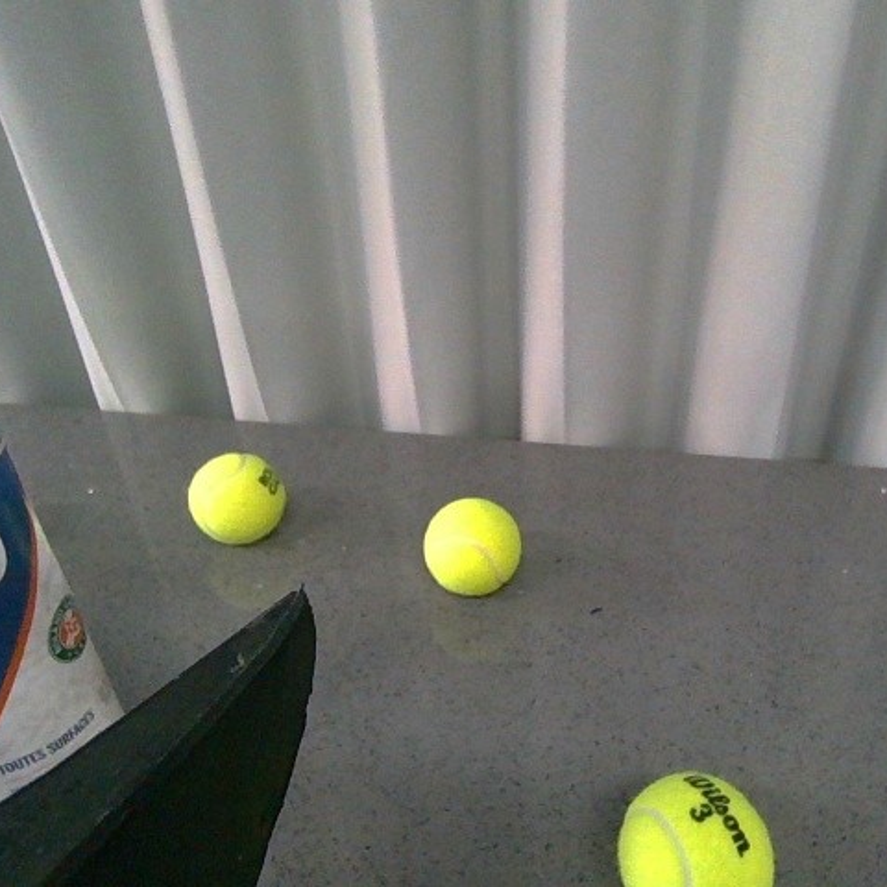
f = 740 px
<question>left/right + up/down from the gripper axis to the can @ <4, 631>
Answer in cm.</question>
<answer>20 left; 12 down</answer>
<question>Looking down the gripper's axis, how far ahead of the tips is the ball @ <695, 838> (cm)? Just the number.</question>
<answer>10</answer>
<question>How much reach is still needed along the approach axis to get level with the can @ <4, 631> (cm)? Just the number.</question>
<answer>12</answer>
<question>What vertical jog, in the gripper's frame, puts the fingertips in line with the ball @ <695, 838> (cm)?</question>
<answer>22 down</answer>
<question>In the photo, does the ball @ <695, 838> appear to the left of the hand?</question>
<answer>No</answer>
